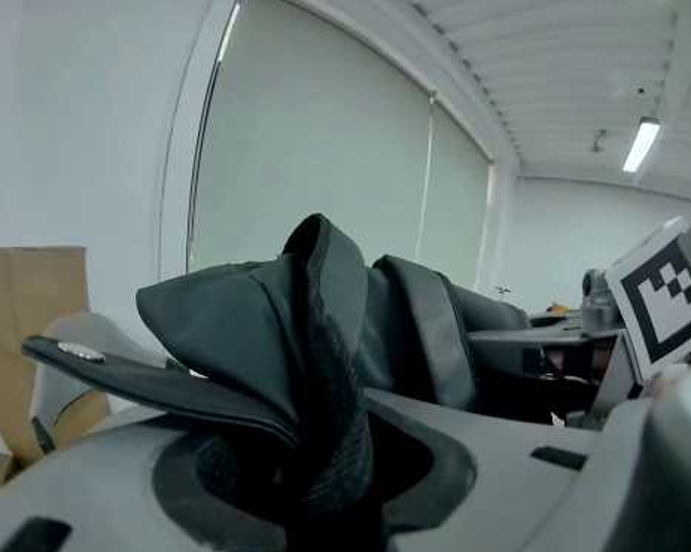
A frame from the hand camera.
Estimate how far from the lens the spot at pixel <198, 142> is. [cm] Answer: Around 76 centimetres.
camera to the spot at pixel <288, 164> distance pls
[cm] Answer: The camera is 105 centimetres from the spot at pixel <288, 164>.
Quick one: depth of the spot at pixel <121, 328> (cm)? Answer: I'd estimate 55 centimetres.
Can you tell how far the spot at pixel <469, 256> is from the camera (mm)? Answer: The depth is 2773 millimetres.
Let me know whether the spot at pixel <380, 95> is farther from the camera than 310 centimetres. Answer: No
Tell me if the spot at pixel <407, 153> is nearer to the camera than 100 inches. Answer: Yes
